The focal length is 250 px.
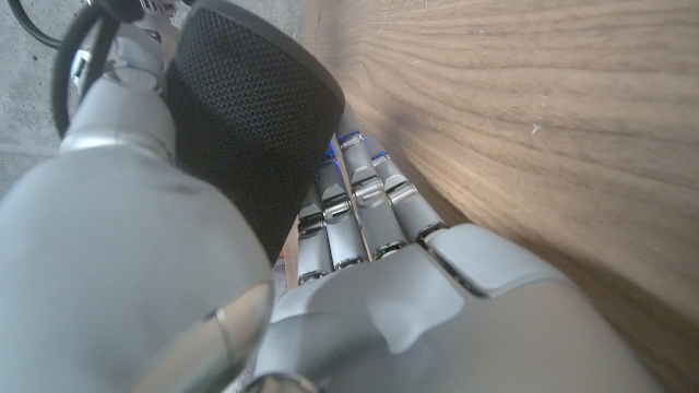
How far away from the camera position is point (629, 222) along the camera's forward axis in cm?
7.8

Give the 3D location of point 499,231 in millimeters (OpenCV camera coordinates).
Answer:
(75, 13, 119)

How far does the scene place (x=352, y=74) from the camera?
317mm

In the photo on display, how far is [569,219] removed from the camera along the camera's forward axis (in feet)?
0.305

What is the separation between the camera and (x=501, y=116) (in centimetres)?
12.1

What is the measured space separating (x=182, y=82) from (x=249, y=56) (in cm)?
2.4

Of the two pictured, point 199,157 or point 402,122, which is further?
point 402,122

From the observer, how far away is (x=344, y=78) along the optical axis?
34.3cm

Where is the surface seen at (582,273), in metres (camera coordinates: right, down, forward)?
(0.086, 0.024, 0.088)

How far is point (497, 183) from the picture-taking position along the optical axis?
0.121 m

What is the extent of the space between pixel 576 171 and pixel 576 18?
5.5cm

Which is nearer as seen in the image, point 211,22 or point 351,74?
point 211,22

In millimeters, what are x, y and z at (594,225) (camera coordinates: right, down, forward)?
(88, 8, 86)

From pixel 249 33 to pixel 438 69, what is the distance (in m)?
0.132

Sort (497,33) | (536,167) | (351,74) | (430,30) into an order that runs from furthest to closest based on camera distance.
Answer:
(351,74)
(430,30)
(497,33)
(536,167)

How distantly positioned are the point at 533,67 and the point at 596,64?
0.024m

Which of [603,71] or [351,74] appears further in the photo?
[351,74]

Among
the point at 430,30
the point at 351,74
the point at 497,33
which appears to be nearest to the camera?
the point at 497,33

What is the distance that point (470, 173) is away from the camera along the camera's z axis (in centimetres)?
13.6

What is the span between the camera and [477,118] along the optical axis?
0.439 feet

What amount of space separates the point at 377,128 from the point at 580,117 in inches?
6.54

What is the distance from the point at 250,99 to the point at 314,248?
0.055 metres

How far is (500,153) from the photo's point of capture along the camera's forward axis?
12.0 cm
